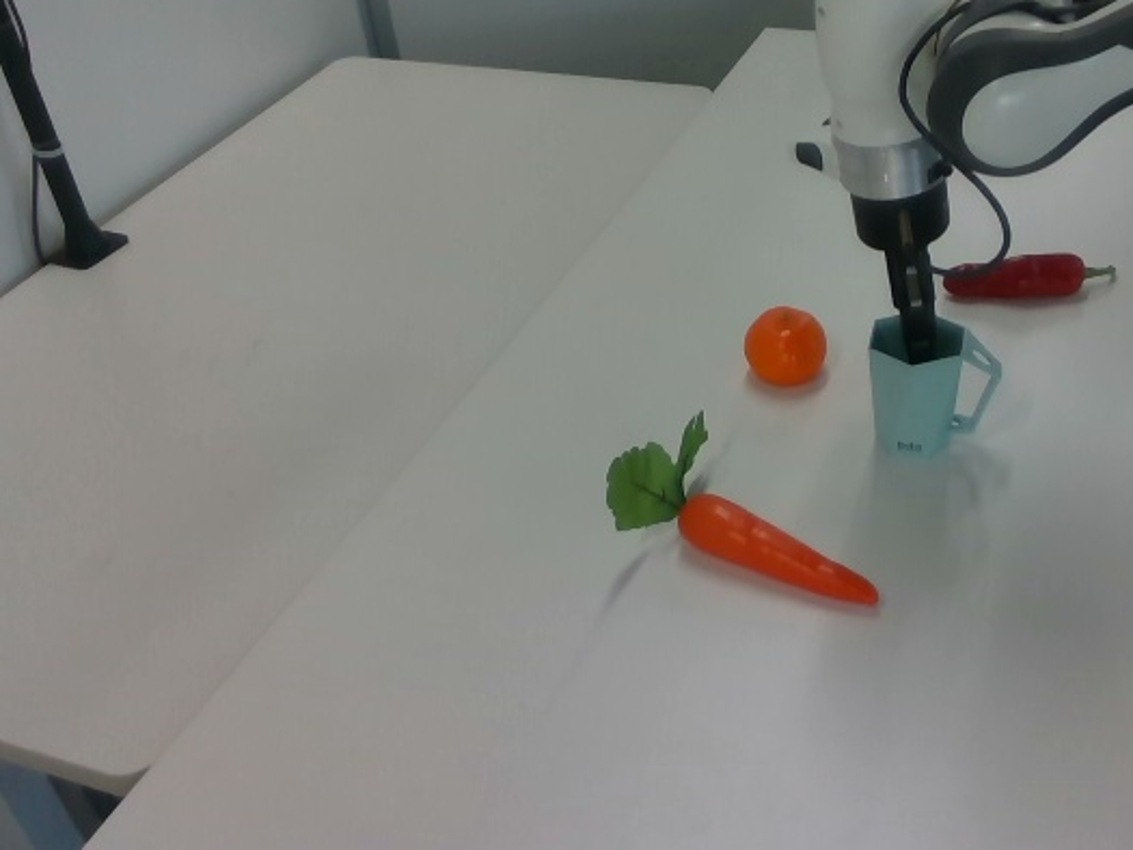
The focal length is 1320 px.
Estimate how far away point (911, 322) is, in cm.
103.3
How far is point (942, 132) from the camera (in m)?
0.862
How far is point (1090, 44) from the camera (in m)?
0.806
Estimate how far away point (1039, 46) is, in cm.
81.4
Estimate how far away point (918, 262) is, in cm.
102.3
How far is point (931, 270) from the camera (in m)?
1.049
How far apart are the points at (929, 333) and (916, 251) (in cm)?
7.2
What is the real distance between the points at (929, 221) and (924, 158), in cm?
6.0
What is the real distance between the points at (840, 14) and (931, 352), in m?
0.321
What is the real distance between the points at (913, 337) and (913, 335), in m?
0.002
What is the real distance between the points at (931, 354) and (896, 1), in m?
0.326
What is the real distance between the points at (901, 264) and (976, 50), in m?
0.228
